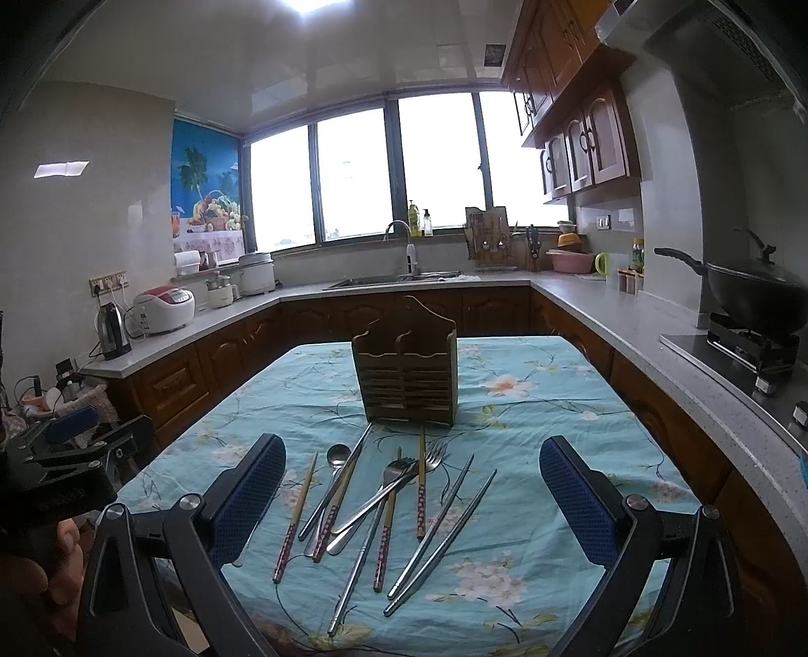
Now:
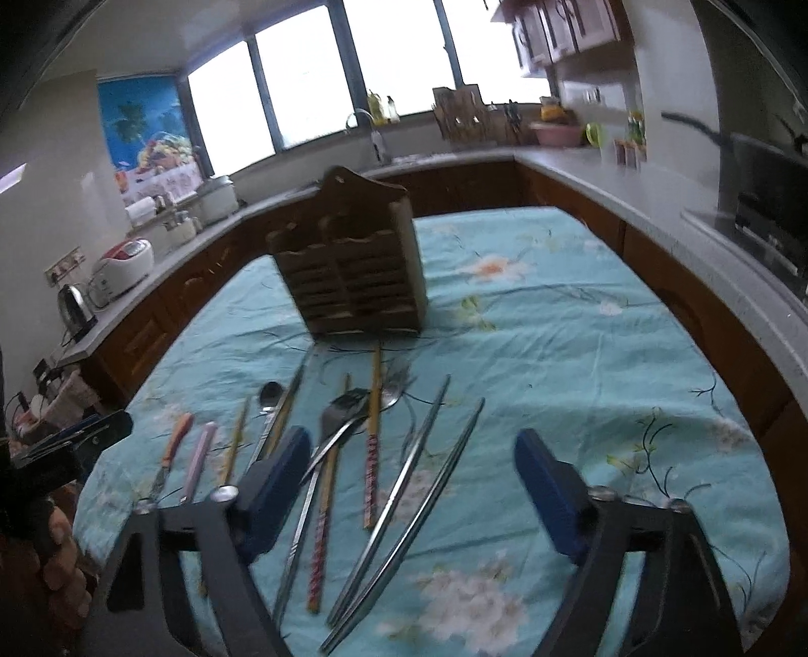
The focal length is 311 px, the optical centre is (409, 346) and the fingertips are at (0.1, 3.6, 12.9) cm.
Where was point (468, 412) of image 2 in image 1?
[485, 476]
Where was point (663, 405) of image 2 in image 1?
[617, 473]
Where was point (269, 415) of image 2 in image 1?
[338, 466]
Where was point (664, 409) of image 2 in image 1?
[617, 475]
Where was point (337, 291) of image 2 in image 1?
[396, 389]
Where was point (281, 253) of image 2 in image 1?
[361, 353]
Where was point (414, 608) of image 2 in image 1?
[451, 584]
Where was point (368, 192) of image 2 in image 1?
[427, 320]
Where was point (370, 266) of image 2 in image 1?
[425, 375]
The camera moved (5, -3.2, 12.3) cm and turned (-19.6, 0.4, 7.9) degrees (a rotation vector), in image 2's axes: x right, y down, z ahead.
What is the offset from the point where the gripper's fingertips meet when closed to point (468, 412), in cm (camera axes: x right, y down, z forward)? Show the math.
In image 1: (485, 476)
Lens distortion: too large to triangulate
Estimated depth ~ 22.5 cm
Right of the camera ~ 4.4 cm
Down from the camera ~ 5.0 cm
Offset = (right, down, depth) - fingertips = (4.4, 5.0, 22.5) - (0.1, 3.6, 12.9) = (4.3, 1.4, 9.6) cm
Between the fingers? no
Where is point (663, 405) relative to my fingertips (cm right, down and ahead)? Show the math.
In image 1: (617, 473)
Lens distortion: too large to triangulate
Estimated depth ~ 17.0 cm
Right of the camera ~ 18.8 cm
Down from the camera ~ 4.4 cm
Offset = (right, down, depth) - fingertips = (18.8, 4.4, 17.0) - (0.1, 3.6, 12.9) = (18.7, 0.8, 4.1) cm
Between the fingers? no
